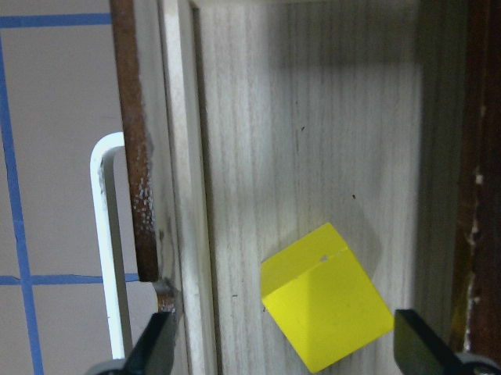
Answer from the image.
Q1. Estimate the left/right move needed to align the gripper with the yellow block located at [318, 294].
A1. Just about 22 mm right.

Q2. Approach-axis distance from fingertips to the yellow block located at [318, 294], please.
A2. Around 31 mm to go.

